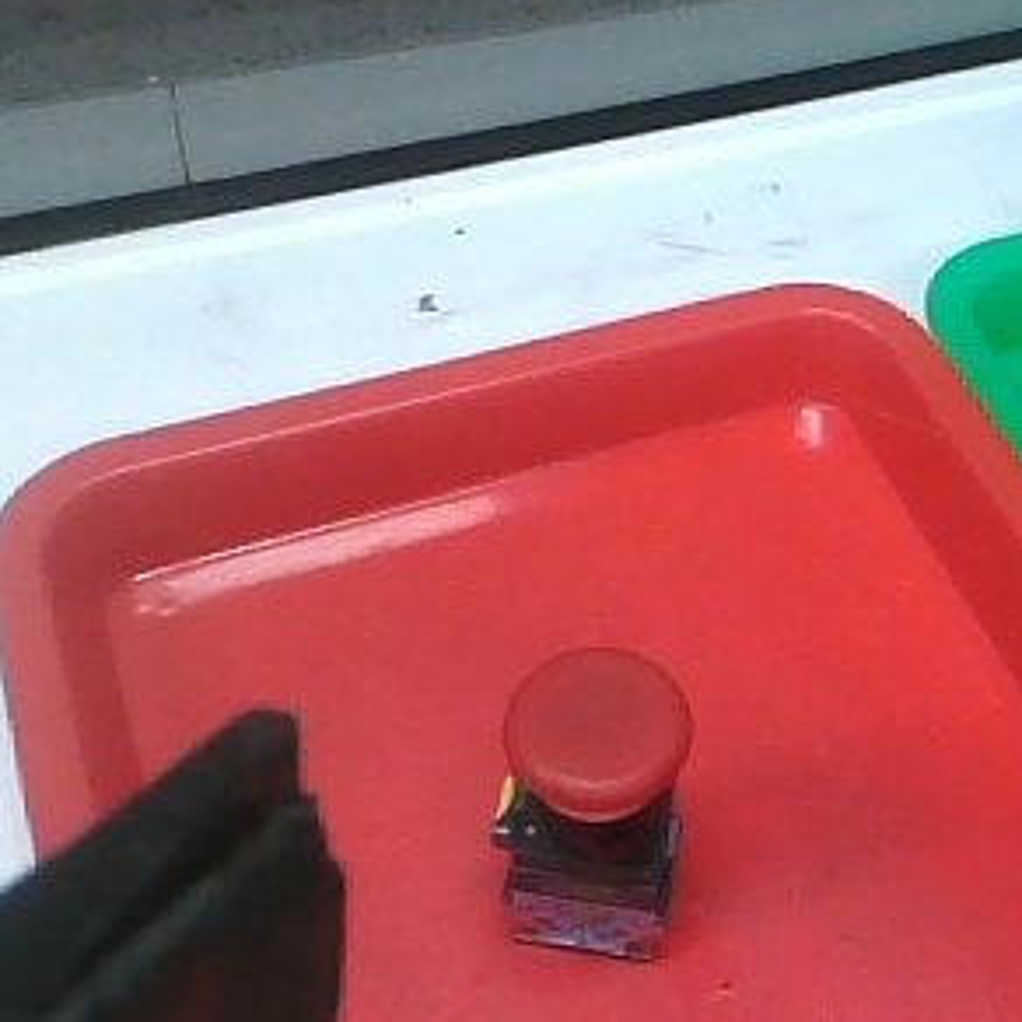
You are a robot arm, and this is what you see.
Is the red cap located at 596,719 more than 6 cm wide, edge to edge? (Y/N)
N
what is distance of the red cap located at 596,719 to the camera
Its depth is about 34.9 cm.
